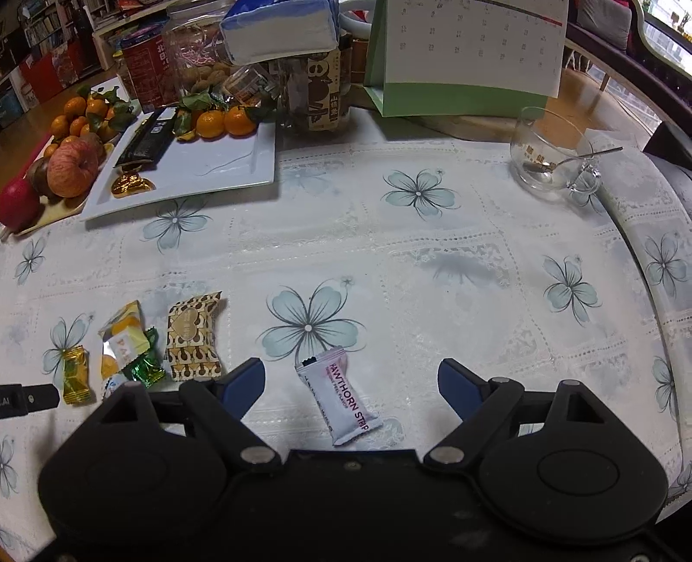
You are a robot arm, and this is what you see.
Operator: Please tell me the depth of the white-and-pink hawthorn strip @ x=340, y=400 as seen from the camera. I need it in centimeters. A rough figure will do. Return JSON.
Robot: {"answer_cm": 20}
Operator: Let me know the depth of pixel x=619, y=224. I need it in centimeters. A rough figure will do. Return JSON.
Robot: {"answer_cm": 30}
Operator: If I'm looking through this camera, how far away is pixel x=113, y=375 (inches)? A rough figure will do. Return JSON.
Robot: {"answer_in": 7}
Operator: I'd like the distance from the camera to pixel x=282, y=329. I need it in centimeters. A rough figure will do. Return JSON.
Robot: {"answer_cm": 24}
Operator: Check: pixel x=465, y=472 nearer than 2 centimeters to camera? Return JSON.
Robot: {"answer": false}
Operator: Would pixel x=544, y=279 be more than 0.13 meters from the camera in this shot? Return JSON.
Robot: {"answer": true}
